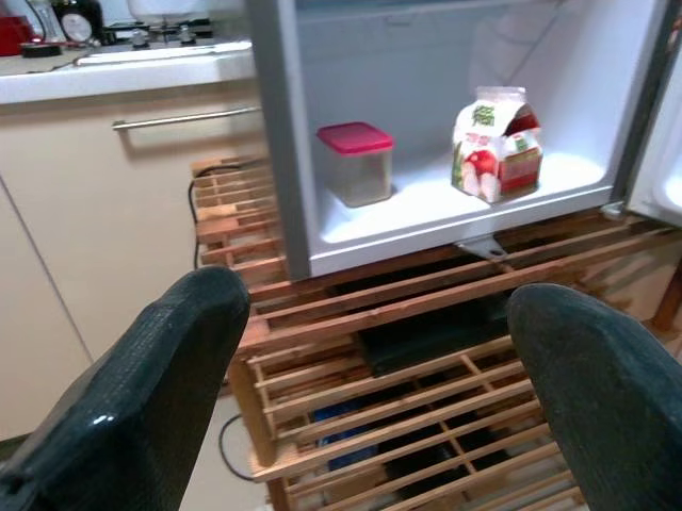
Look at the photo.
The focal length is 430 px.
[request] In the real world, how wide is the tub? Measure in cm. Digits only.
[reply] 7.4
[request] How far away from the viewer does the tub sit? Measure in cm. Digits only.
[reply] 43.2
